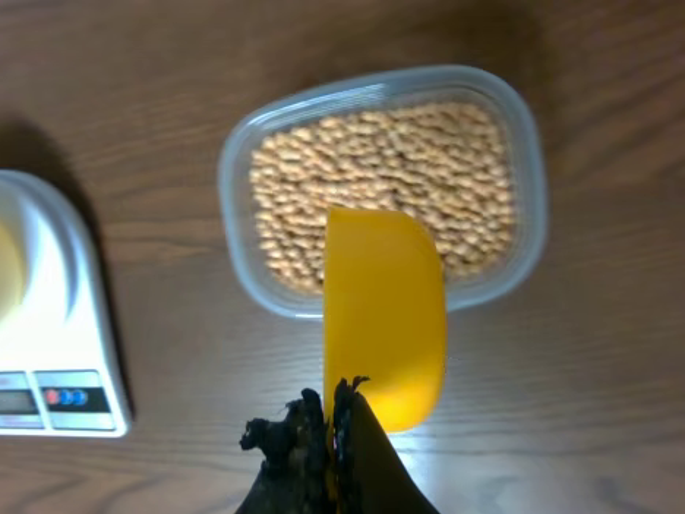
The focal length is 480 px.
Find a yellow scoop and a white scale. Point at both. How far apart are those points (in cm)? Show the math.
Yellow scoop: at (382, 299), depth ≈ 11.5 cm
White scale: at (41, 374), depth ≈ 38.3 cm
Offset across the image ≈ 25.2 cm
Depth offset = 38.3 − 11.5 = 26.8 cm
Distance = √(offset across the image² + depth offset²) = √(25.2² + 26.8²) = 36.8 cm
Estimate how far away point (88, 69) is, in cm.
35.0
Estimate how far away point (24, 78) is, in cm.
36.6
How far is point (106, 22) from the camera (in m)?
0.341
